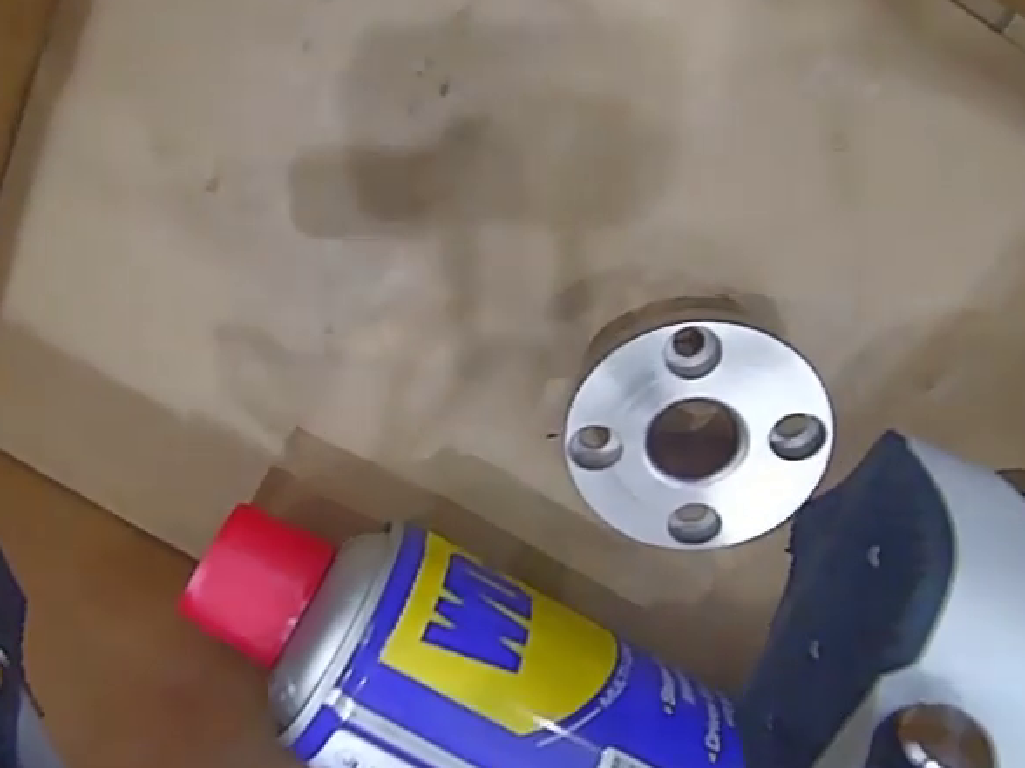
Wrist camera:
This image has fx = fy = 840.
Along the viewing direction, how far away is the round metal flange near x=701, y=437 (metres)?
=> 0.20 metres
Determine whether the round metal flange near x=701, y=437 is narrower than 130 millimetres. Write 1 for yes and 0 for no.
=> 1
